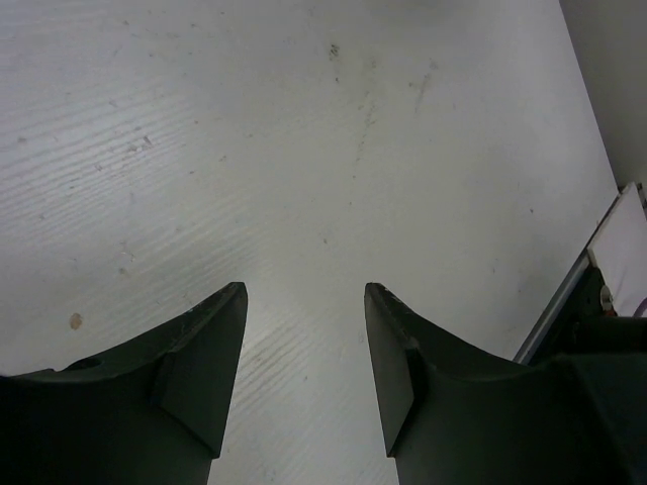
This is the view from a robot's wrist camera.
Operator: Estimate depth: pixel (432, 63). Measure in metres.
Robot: 0.296 meters
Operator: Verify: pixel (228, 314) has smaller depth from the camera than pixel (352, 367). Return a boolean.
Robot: true
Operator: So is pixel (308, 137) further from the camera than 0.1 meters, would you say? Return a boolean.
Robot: true
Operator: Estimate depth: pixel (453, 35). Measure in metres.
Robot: 0.316 meters
